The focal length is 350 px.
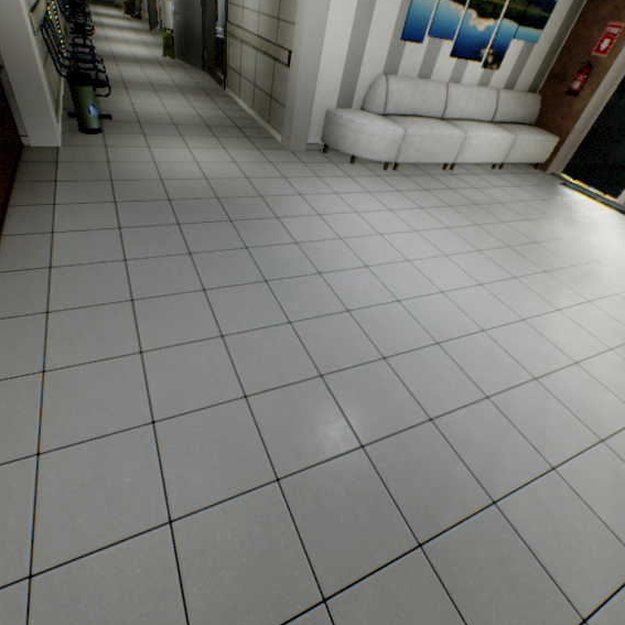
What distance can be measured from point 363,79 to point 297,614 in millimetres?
5994

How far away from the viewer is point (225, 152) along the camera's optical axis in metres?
4.82

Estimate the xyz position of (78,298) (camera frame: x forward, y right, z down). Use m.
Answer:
(2.34, -1.60, -0.10)

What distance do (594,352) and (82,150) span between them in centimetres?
562

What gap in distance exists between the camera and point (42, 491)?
149 cm

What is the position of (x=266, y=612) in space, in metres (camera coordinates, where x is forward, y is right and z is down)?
(1.35, -0.18, 1.15)

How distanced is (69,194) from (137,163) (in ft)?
3.36

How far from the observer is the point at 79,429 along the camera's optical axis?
1.71 metres

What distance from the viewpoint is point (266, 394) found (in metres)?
2.07

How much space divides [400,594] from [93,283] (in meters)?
2.58

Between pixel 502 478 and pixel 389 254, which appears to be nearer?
pixel 502 478

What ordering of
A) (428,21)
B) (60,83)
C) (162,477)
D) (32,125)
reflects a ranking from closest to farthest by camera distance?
(162,477) → (32,125) → (428,21) → (60,83)

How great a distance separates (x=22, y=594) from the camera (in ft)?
4.07

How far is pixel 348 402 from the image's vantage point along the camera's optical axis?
214cm

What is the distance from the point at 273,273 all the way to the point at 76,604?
2261 millimetres

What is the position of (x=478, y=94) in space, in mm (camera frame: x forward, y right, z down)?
(6052, 2793, -3682)

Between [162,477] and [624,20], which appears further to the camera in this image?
[624,20]

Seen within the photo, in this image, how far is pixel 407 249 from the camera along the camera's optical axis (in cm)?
369

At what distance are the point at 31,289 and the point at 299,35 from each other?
4403 millimetres

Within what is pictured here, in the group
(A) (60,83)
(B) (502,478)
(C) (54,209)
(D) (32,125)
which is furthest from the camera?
(A) (60,83)

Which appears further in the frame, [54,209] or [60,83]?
[60,83]

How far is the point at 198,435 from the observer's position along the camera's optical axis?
5.92 ft

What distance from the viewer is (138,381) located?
196 centimetres
